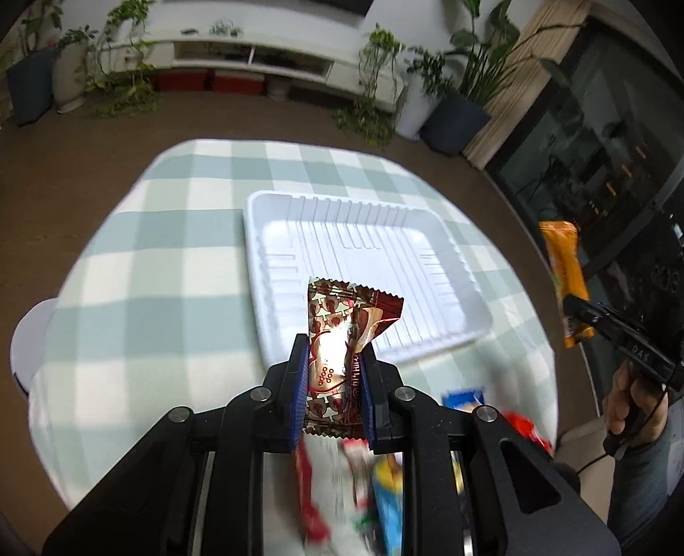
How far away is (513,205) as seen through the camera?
82.49 inches

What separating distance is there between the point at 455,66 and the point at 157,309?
2386mm

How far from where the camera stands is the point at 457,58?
4.750 feet

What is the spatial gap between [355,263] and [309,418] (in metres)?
0.222

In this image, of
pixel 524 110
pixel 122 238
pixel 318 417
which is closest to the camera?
pixel 318 417

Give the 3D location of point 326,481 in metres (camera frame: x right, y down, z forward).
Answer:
(-0.010, 0.162, 0.170)

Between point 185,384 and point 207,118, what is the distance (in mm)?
1451

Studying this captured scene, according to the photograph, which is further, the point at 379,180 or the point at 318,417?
the point at 379,180

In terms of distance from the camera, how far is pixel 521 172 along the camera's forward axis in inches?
85.22

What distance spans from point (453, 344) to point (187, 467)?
0.300 m

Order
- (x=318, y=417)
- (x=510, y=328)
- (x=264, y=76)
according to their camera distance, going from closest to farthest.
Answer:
(x=318, y=417) < (x=510, y=328) < (x=264, y=76)

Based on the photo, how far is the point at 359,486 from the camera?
17.1 centimetres

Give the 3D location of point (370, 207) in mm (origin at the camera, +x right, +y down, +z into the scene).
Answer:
(36, -88, 329)

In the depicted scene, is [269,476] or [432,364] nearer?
[269,476]

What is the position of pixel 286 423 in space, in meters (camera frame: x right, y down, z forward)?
(-0.015, 0.042, 0.068)

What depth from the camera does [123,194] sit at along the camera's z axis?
2.404 feet

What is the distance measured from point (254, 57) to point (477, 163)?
206.6 centimetres

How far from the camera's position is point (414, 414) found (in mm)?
68

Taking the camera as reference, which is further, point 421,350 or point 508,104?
point 508,104

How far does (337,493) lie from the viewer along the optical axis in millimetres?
167

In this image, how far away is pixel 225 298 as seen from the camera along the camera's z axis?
223 mm

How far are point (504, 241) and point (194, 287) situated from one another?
1.898 meters

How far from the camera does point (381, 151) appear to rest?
1528 millimetres
